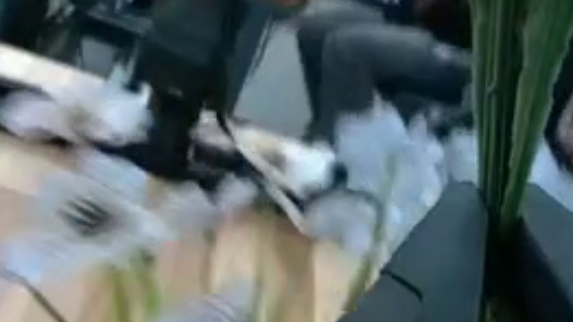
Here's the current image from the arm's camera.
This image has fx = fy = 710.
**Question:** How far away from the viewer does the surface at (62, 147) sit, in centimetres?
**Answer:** Somewhere near 76.4 centimetres.

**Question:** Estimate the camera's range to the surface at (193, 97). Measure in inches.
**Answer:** 29.0 inches.

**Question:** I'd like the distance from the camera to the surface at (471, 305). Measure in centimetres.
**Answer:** Maybe 6.7 centimetres.

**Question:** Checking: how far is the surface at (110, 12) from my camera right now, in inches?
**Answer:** Somewhere near 98.6 inches.

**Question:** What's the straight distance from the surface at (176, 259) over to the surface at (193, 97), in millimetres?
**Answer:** Straight line: 165 millimetres.

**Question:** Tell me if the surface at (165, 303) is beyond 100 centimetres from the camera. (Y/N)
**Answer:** N.

